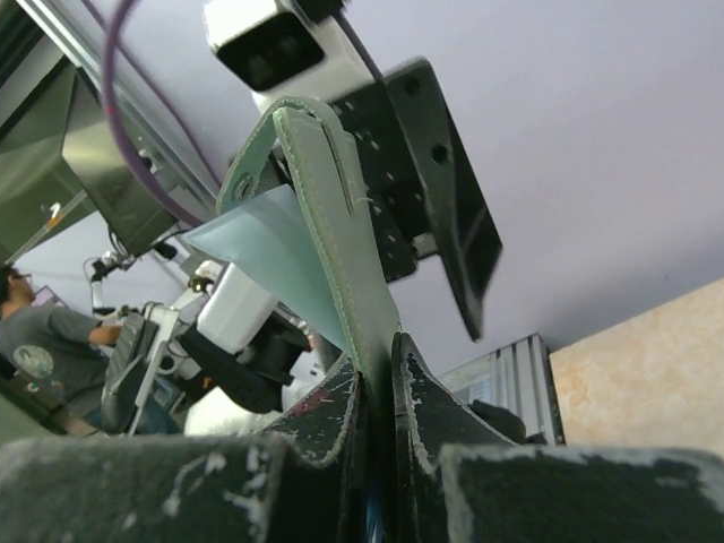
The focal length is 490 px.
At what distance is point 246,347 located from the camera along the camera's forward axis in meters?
0.52

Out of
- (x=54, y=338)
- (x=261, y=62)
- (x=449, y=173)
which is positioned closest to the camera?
(x=449, y=173)

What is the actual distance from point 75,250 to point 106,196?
3.24m

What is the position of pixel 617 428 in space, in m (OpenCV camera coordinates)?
(0.304, 0.187, 0.557)

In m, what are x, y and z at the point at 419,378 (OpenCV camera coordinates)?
(0.012, 0.023, 0.104)

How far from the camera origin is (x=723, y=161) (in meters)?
0.59

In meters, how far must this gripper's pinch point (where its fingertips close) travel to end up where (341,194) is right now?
0.05

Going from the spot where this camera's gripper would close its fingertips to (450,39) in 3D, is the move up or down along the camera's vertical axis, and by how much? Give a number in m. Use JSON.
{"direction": "up", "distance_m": 0.313}

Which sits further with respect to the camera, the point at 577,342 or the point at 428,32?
the point at 577,342

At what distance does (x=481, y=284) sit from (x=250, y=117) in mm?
567

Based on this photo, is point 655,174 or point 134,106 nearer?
point 655,174

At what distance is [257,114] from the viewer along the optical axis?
699 mm

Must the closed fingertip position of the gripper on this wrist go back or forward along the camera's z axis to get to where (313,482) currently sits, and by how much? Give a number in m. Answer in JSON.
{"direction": "back", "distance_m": 0.105}

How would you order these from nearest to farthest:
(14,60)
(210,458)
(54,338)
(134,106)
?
(210,458)
(134,106)
(54,338)
(14,60)

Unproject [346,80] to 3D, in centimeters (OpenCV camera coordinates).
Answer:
(-0.7, -9.6, 24.8)

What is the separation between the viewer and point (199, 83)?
0.70m

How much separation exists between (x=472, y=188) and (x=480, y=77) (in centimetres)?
44.6

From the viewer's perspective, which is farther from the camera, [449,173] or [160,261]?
[160,261]

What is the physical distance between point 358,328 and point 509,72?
0.60m

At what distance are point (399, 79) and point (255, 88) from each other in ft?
0.25

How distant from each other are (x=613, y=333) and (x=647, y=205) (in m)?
0.19

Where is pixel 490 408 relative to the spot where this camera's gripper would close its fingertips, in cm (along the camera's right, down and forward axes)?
(13.0, 12.5, 36.4)

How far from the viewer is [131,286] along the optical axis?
144.62 inches

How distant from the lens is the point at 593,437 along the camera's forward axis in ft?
1.86

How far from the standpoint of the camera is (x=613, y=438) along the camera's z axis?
55.0 cm

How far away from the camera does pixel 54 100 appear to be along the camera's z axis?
3.77 metres

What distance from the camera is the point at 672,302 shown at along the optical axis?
2.117 feet
